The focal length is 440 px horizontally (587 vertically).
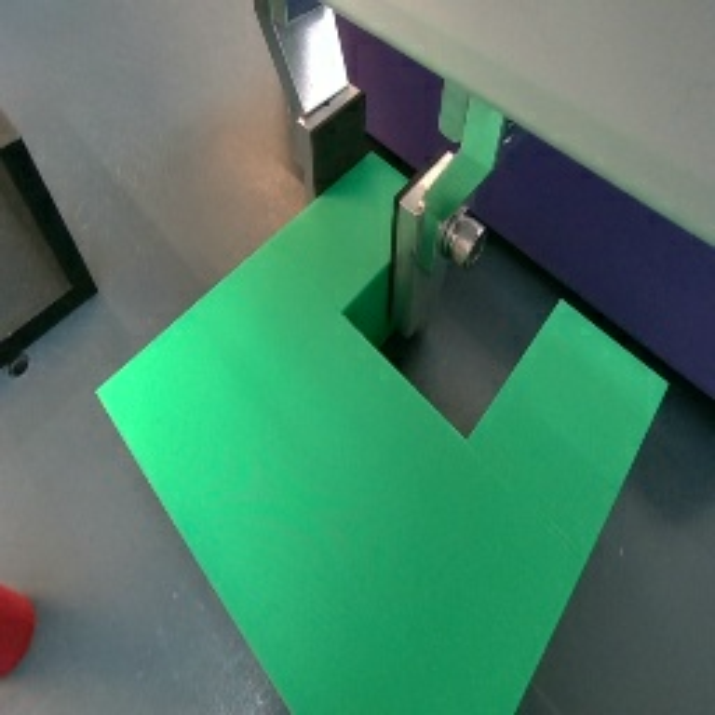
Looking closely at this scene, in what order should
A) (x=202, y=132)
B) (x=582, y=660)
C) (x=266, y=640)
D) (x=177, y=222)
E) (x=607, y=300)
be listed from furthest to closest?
1. (x=202, y=132)
2. (x=177, y=222)
3. (x=607, y=300)
4. (x=582, y=660)
5. (x=266, y=640)

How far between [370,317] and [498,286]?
61 mm

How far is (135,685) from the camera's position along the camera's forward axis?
0.11m

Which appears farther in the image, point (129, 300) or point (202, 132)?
point (202, 132)

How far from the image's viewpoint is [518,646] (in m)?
0.08

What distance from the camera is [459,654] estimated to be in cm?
8.3

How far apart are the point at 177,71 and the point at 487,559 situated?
0.22m

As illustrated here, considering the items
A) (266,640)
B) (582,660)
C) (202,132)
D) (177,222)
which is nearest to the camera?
(266,640)

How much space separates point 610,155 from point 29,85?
0.850 ft

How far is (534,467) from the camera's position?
3.86 inches

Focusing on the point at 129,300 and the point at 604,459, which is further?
the point at 129,300

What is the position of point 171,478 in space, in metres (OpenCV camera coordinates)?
(-0.040, 0.020, 0.097)

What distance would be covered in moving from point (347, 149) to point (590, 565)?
0.12 metres

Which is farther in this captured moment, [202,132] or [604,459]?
[202,132]

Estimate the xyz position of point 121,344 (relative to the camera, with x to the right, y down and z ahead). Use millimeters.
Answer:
(-79, -3, 149)

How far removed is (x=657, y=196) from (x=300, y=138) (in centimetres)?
9.5

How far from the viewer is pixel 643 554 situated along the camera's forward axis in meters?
0.12

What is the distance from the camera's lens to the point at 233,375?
0.11 meters

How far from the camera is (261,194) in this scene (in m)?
0.18

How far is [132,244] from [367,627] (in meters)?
0.14

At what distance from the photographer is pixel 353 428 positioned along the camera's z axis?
0.338ft

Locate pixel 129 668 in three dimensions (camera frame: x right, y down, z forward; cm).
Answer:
(-5.5, 5.9, 10.8)

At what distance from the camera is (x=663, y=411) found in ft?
0.47
